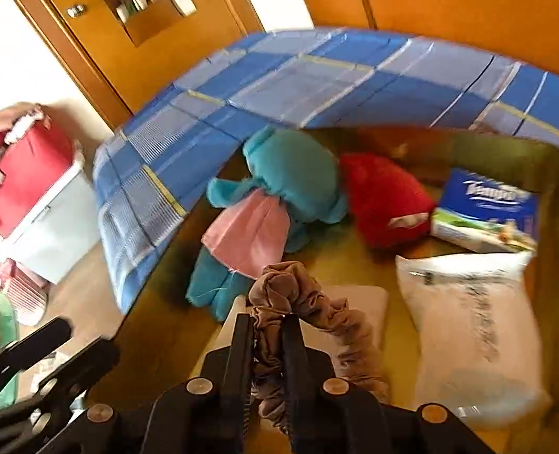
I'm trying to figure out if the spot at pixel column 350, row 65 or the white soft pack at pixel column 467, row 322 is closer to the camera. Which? The closer one is the white soft pack at pixel column 467, row 322.
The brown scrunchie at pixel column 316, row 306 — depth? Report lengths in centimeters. Close to 12.4 centimeters.
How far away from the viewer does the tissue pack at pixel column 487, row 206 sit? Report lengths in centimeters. Its depth is about 17.8 centimeters.
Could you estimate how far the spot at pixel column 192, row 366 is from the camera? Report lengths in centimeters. It's roughly 22.0 centimeters from the lens.
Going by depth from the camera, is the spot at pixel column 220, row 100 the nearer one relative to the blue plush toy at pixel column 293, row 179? no
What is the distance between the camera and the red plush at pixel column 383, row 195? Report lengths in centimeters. The red plush at pixel column 383, row 195 sits about 21.3 centimeters away.
